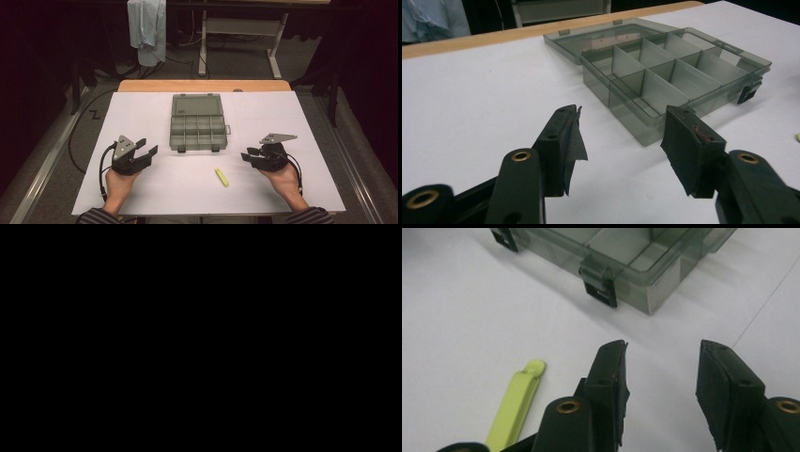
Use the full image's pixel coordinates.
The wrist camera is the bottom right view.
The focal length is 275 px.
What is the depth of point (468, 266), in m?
0.247
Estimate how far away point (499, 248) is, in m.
0.253
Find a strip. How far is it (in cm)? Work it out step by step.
Pixel: (517, 402)
Edges: (501, 400), (528, 411)
Apparent size = √((528 − 501)² + (411 − 400)²) = 29 px
Physical size ≈ 1.7 cm
Distance from the camera = focal length × physical size / apparent size = 275 × 1.7 / 29 = 16.1 cm
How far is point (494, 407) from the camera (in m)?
0.172
